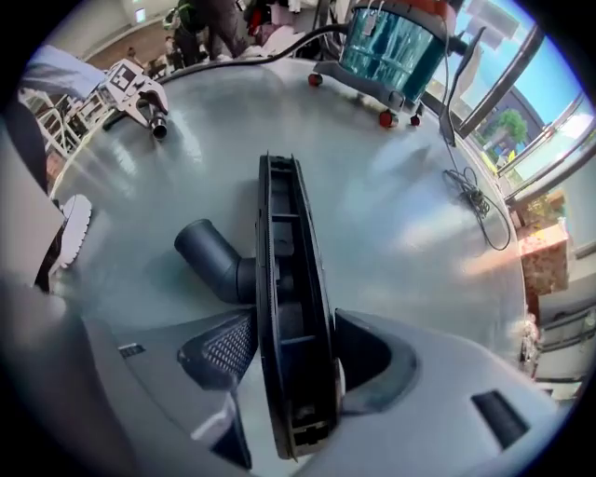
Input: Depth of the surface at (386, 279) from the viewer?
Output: 15.2 cm
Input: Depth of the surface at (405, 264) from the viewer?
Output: 16.2 cm
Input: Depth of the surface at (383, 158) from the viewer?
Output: 23.1 cm
